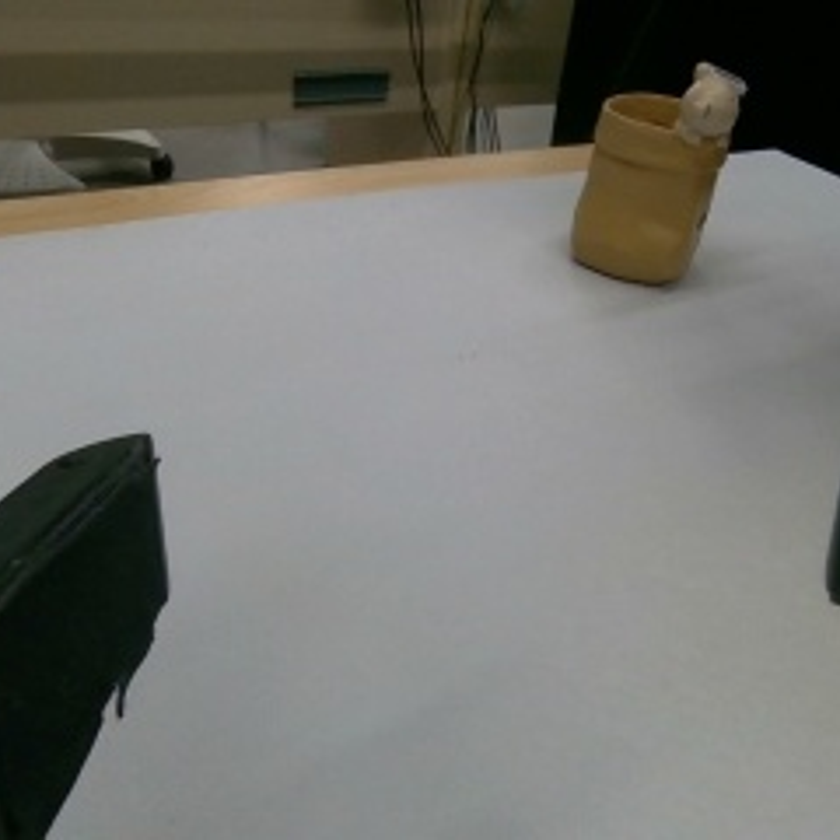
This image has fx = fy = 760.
10 cm: is the tan pot wider than that? Yes or no?
Answer: no
What's the depth of the tan pot in this frame? Use centimeters.
Answer: The depth is 36.9 cm.
